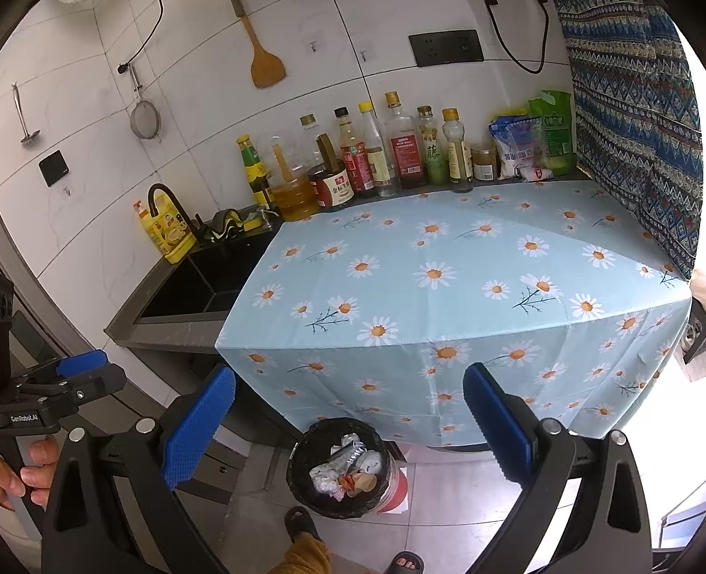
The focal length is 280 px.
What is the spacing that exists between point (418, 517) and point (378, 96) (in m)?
1.336

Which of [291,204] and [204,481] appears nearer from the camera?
[291,204]

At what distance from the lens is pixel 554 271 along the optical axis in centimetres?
35.0

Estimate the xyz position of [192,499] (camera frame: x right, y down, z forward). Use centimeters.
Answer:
(-63.0, 84.2, 73.8)

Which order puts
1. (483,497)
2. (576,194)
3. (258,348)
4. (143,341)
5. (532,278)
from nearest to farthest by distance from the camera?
(532,278), (258,348), (576,194), (143,341), (483,497)

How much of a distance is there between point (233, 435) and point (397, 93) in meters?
1.380

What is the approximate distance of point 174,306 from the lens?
0.772 metres

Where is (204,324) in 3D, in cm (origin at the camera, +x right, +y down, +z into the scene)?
(-30.2, 7.6, 51.4)

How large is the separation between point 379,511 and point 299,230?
0.973 meters

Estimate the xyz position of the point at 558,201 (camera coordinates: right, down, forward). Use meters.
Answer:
(0.448, -0.186, 0.474)

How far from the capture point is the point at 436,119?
588mm

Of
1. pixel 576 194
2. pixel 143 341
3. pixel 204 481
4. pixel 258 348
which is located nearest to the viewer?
pixel 258 348

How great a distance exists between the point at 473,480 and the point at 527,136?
112.3 cm

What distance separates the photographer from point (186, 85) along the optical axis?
569 millimetres

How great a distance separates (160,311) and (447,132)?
91.7 cm

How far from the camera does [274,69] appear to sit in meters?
0.540

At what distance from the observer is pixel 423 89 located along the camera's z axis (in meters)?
0.545

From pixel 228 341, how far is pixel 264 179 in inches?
18.72

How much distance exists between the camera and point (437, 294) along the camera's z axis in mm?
395

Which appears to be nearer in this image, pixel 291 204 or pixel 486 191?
pixel 486 191

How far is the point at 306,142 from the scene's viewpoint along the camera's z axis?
0.625m

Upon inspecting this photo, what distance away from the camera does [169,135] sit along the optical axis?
688 mm

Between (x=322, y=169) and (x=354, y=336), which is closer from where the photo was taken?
(x=354, y=336)
